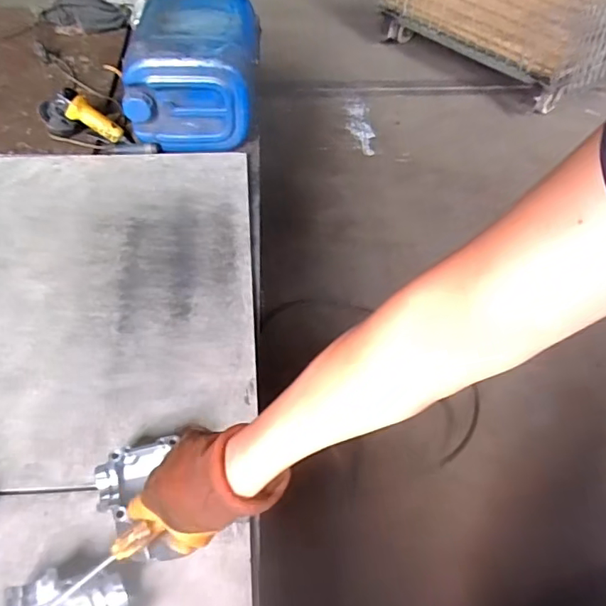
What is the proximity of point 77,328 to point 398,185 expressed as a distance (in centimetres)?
143.6

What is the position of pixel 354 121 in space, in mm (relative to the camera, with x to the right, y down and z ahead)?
(220, -789, 2260)

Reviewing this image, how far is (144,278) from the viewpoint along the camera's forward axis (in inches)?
38.43

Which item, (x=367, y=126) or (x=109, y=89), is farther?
(x=367, y=126)

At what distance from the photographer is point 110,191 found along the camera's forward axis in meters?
1.12

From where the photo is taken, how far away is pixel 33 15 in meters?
1.55

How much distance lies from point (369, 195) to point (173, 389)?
4.349 feet

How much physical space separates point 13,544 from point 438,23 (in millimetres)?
2635

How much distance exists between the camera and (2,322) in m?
0.88

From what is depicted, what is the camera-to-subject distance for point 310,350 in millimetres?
1572

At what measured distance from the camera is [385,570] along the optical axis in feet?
3.46

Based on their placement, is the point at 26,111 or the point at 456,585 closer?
the point at 456,585

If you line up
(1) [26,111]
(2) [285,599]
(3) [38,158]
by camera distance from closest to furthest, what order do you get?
(2) [285,599] → (3) [38,158] → (1) [26,111]

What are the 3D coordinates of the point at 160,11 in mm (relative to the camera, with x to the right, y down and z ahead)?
(-342, -701, 1226)

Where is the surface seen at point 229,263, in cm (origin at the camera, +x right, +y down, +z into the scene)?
(-14.6, -7.9, 101.6)

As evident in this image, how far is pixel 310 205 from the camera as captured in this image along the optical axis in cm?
185.0

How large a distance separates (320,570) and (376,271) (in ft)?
3.11

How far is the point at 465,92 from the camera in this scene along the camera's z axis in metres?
2.54

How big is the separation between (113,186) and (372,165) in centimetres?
119.1

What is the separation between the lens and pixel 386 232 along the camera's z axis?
1.86 meters

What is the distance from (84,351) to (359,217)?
4.049 feet

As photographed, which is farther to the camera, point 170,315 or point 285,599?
point 285,599

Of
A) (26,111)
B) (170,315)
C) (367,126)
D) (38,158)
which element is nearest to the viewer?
(170,315)
